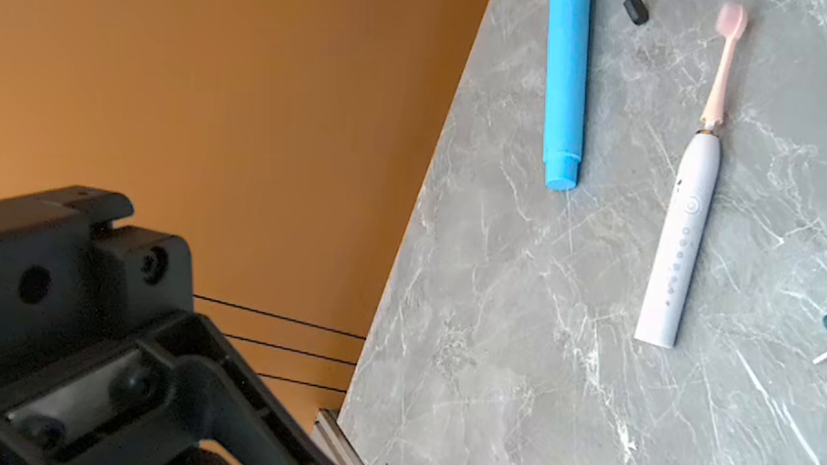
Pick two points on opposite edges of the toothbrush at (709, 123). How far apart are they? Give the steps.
Real span ≈ 21.7 cm
Opposite edges: (653, 343), (740, 4)
Span in the image = sqrt((740 - 653)^2 + (343 - 4)^2) = 350 px
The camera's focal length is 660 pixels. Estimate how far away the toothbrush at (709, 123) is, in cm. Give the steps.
Distance = focal length * real span / span in the image = 660 * 21.7 / 350 = 40.9 cm
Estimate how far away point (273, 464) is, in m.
0.129
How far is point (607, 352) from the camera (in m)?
0.488
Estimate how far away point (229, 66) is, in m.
0.701
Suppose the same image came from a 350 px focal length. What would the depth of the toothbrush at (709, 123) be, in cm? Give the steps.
Distance = focal length * real span / span in the image = 350 * 21.7 / 350 = 21.7 cm
